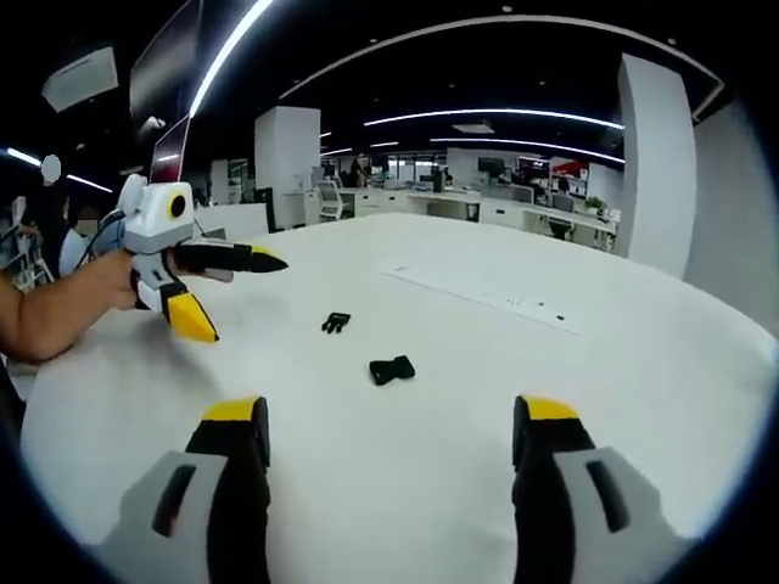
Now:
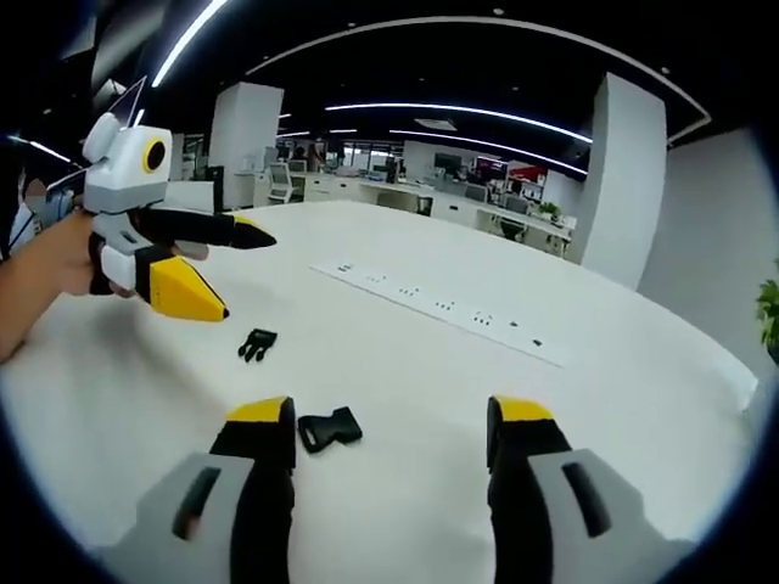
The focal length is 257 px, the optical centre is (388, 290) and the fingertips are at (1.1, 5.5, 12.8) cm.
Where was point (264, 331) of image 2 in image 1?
[341, 314]
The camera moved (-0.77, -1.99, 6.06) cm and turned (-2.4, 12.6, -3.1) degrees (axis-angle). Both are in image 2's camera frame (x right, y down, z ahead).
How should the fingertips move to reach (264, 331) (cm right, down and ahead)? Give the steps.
Same point in image 1: (341, 314)
Lens distortion: too large to triangulate
Depth by eye ≈ 18.0 cm
Right of the camera ≈ -9.6 cm
Down from the camera ≈ 3.2 cm
Offset = (right, down, depth) − fingertips = (-9.6, 3.2, 18.0) − (1.1, 5.5, 12.8) = (-10.7, -2.3, 5.2) cm
Between the fingers? no
